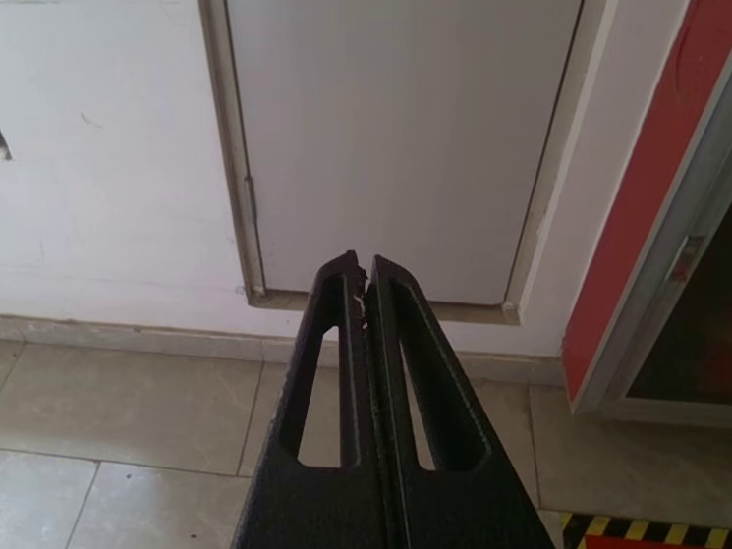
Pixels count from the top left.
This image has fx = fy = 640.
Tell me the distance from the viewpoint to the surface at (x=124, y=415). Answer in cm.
135.5 centimetres.

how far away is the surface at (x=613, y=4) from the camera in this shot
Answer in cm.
90.0 centimetres.

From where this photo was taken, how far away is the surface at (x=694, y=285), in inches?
38.7 inches.

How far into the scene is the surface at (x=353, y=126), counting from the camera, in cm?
107.5 centimetres.

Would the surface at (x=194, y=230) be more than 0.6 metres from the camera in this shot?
Yes.

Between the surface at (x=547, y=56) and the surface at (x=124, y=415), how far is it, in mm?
1084 millimetres.

